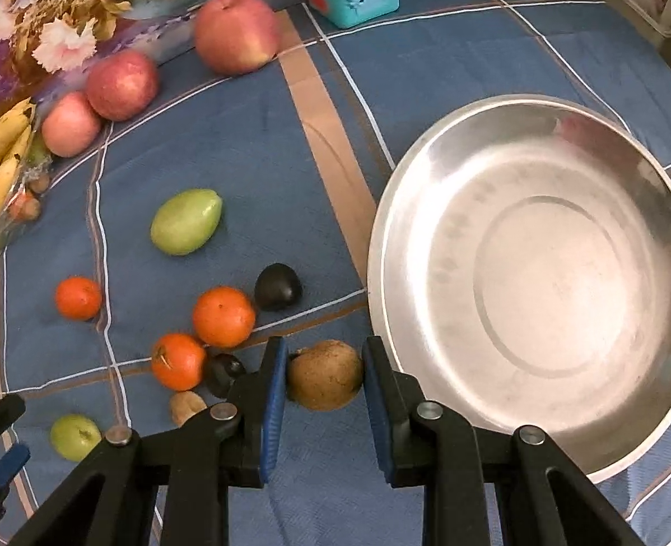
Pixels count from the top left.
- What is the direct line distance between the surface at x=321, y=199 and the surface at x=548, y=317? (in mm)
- 158 mm.
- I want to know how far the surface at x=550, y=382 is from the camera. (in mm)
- 165 mm.
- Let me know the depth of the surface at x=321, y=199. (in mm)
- 213 mm.
